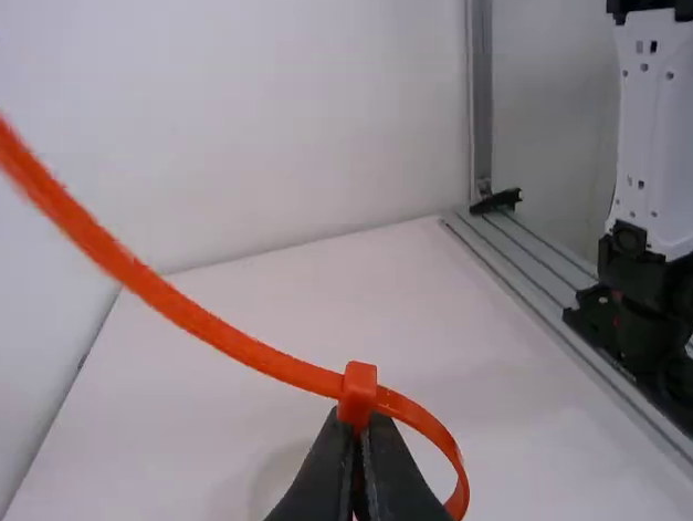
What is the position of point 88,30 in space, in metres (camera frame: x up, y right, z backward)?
(0.375, -0.419, -0.707)

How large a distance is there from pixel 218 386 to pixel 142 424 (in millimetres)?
101

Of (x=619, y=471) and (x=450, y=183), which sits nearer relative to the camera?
(x=619, y=471)

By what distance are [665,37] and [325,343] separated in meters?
0.502

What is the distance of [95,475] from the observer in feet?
1.605

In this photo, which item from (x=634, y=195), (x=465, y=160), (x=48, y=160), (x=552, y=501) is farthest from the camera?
(x=465, y=160)

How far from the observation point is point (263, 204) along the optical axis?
89.2cm

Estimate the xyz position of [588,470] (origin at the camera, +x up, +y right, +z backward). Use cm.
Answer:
(-20.0, 23.0, -40.0)

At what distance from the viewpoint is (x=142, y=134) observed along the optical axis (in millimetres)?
791

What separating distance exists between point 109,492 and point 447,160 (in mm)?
797

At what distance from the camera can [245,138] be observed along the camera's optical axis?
2.714 ft

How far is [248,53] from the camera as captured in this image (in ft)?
2.506

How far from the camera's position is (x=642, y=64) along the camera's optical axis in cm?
30.5

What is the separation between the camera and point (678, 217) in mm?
340

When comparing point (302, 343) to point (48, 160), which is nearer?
point (302, 343)

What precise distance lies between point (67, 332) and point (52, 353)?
57 millimetres

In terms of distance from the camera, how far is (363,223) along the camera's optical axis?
3.107 feet

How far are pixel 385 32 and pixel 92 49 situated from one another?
0.501 meters

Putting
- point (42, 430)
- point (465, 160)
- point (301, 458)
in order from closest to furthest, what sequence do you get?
point (301, 458)
point (42, 430)
point (465, 160)

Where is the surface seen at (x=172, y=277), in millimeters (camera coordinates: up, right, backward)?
(-34, -357, -895)

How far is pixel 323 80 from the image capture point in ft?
2.638

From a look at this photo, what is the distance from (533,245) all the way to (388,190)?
1.067 feet
